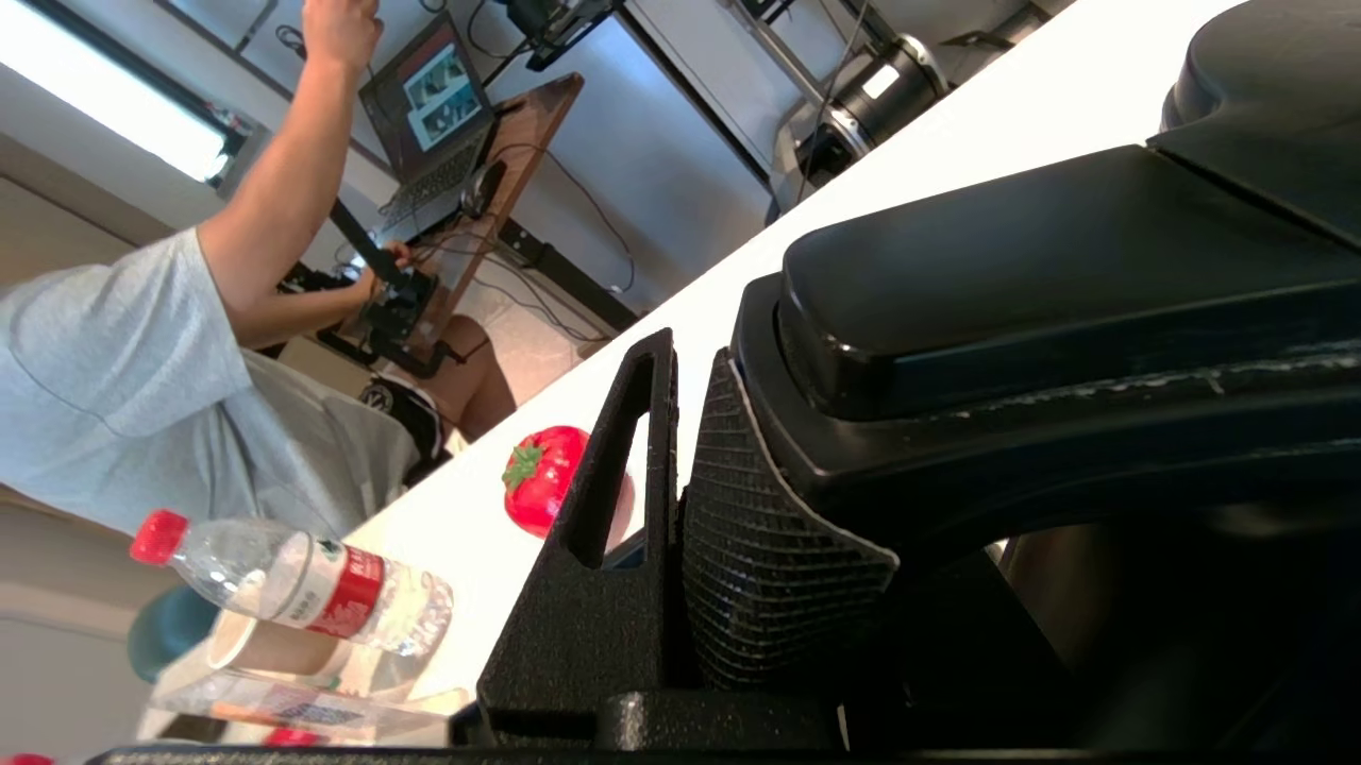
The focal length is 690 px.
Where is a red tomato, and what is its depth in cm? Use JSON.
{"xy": [545, 458], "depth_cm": 45.0}
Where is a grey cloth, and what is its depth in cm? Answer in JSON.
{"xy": [153, 418], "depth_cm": 80.7}
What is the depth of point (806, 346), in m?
0.06
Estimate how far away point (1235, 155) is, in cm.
6.7
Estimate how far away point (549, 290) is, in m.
1.50
